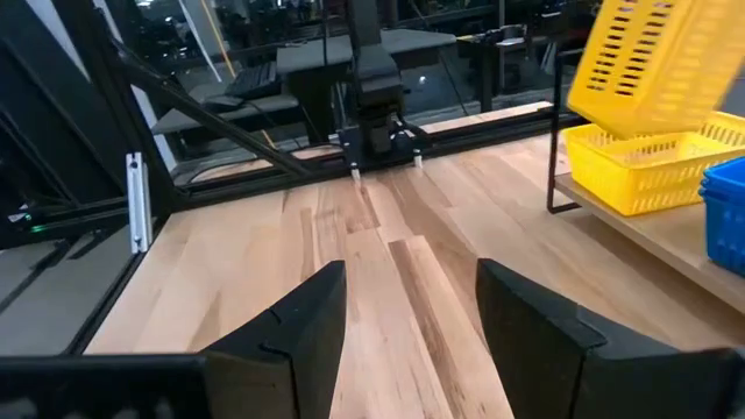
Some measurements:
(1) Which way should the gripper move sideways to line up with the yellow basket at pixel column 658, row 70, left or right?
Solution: Right.
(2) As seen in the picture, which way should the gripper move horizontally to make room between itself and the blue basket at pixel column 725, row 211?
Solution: Left.
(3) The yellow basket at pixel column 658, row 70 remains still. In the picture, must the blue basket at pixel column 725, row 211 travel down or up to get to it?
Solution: Up.
